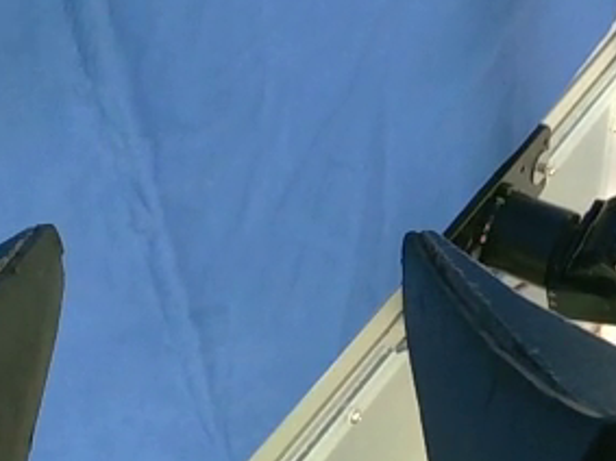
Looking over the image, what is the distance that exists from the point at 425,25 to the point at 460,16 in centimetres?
4.0

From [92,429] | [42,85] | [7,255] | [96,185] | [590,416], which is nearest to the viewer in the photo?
[590,416]

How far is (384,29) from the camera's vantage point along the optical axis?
437mm

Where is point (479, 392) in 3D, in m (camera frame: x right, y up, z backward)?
(0.019, -0.018, -0.100)

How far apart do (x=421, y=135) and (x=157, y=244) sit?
0.709ft

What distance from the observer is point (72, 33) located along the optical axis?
10.95 inches

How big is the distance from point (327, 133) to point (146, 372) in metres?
0.15

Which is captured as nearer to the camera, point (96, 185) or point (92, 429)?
point (96, 185)

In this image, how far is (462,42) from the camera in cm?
51.5

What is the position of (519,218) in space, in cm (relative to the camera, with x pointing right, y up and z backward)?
(15.1, 1.0, -62.6)

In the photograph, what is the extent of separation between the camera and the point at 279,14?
36.4 centimetres

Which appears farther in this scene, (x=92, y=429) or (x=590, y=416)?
(x=92, y=429)

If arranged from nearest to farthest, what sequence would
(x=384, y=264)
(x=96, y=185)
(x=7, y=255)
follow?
(x=7, y=255) < (x=96, y=185) < (x=384, y=264)

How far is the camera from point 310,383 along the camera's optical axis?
0.51 meters

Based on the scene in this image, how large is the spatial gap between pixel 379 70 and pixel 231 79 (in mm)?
119

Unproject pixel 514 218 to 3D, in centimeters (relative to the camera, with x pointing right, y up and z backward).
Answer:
(14.9, 1.0, -62.8)

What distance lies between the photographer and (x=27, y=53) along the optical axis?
0.27 m

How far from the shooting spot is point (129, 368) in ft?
1.21

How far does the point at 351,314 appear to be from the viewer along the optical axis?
0.52 meters

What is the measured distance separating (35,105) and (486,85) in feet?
1.19

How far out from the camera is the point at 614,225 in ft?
1.87

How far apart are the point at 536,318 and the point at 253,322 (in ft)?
1.12

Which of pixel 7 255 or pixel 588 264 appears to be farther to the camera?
pixel 588 264
